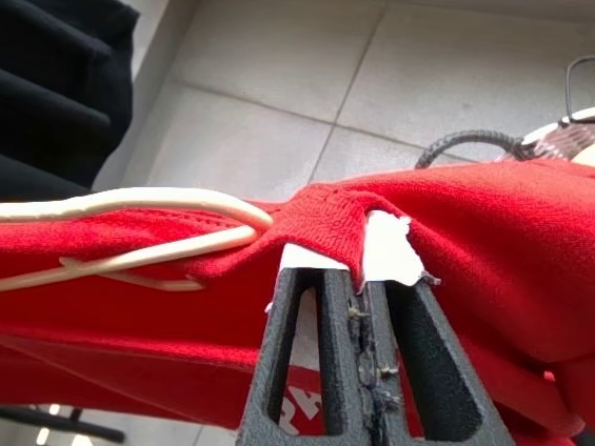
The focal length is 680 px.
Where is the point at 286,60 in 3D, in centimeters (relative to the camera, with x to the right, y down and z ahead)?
(-2.3, -34.6, 147.3)

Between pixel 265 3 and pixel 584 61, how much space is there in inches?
30.71

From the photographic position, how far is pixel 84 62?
764 mm

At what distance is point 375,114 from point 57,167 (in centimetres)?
67.6

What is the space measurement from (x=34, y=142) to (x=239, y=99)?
0.854 meters

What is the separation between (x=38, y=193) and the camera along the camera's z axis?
26.87 inches

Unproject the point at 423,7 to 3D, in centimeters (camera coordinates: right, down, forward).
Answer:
(23.0, -39.3, 126.8)

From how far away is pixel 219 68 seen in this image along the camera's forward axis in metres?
1.617

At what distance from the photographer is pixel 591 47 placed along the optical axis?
103.5 cm

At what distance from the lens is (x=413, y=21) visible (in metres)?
1.273

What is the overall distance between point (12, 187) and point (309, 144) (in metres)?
0.775

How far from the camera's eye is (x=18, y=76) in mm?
720

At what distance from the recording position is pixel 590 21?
1041 mm

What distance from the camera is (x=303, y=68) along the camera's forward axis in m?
1.431

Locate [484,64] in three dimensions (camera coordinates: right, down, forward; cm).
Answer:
(31.1, -26.3, 114.9)

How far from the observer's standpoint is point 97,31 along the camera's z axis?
0.811m

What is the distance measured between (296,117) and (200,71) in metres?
0.380

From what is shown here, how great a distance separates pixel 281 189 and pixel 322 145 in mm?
124
